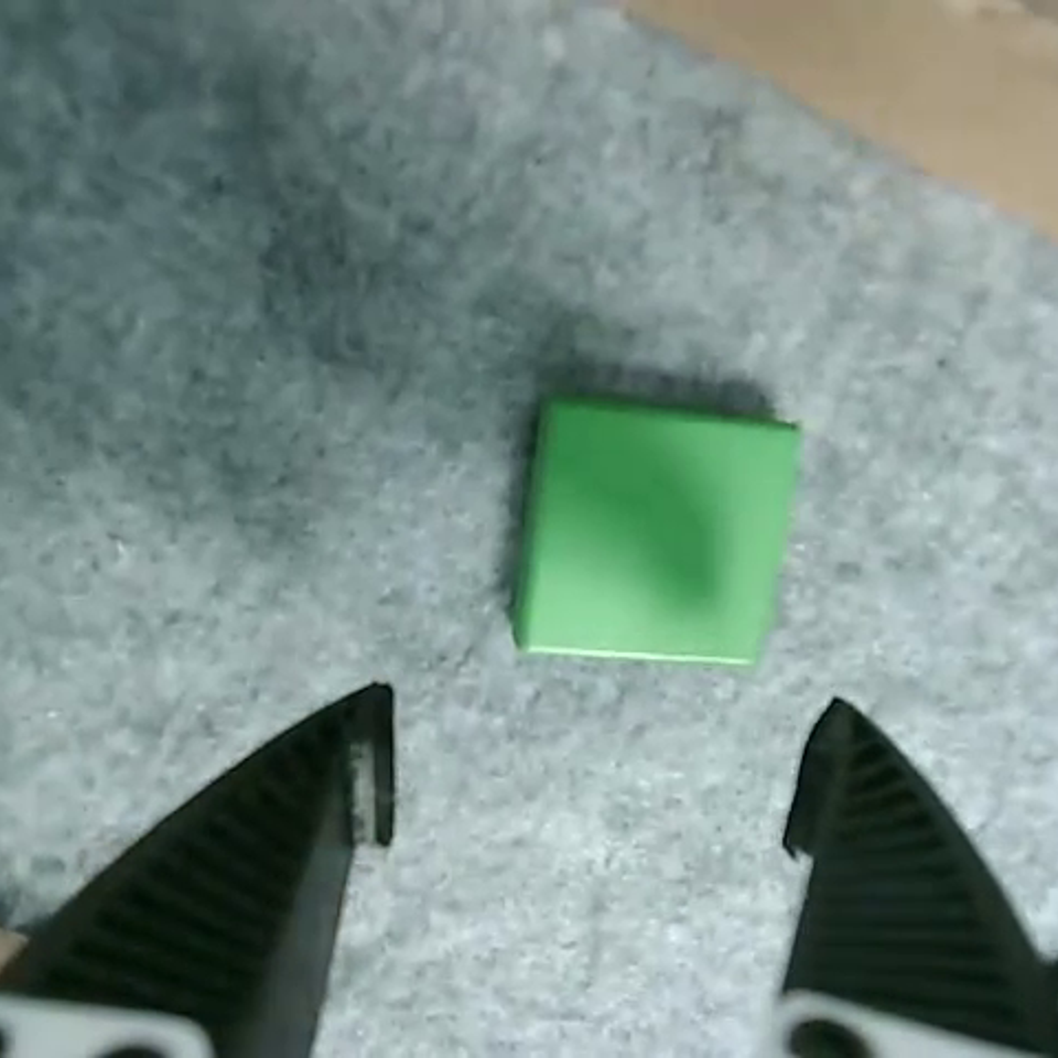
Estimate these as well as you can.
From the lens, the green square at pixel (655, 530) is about 14.3 centimetres away.
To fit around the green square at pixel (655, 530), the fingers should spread 3.9 centimetres.
